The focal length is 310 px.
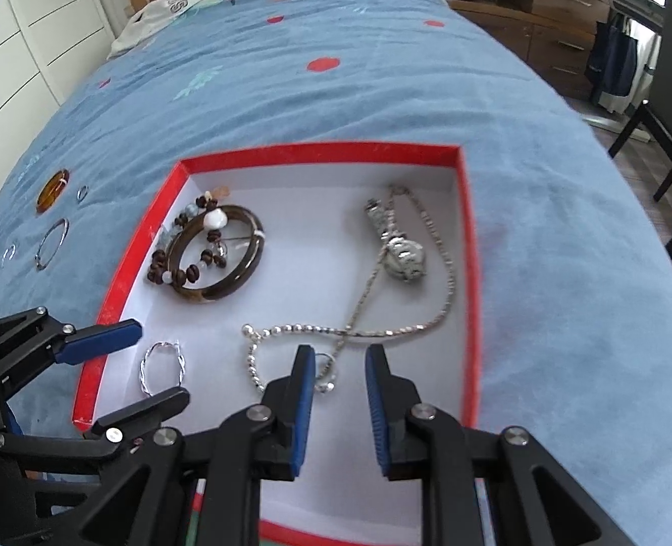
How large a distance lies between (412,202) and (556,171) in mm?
134

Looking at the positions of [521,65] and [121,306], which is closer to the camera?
[121,306]

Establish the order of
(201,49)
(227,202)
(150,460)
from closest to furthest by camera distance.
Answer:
(150,460) → (227,202) → (201,49)

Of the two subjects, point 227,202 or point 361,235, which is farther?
point 227,202

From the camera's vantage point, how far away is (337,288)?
174 millimetres

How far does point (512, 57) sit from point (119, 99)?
2.371 feet

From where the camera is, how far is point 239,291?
18.3 centimetres

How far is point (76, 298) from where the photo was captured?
196 mm

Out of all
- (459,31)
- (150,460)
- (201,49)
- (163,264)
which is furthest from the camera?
(201,49)

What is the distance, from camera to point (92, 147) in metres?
0.339

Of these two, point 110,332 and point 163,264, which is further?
point 163,264

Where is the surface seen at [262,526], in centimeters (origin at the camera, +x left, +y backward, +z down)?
(3.0, -9.2, 10.2)

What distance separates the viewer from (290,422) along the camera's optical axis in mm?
75

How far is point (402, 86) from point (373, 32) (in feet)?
0.808

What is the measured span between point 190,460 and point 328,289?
0.123 m

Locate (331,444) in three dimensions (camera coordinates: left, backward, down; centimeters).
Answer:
(0.2, -13.4, 8.3)

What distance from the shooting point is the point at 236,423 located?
7.2cm

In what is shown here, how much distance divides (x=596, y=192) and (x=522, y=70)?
0.906 feet

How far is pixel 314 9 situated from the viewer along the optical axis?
1.784 feet

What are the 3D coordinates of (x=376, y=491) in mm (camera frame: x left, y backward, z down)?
(-19, -118, 102)

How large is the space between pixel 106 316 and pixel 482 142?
298 millimetres

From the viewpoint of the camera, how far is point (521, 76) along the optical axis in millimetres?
300

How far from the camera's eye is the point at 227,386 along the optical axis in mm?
155
